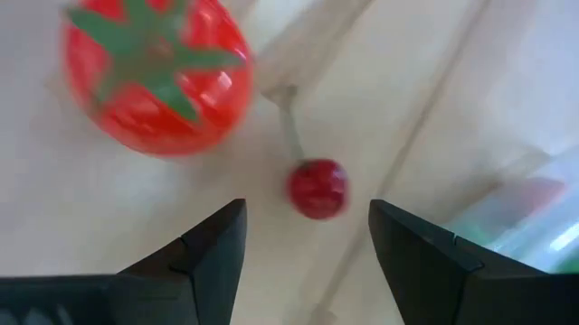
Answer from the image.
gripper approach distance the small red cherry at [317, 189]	2.1 centimetres.
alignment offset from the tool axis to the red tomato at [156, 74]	4.6 centimetres to the left / 5.0 centimetres up.
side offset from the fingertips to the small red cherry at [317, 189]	0.2 centimetres to the right.
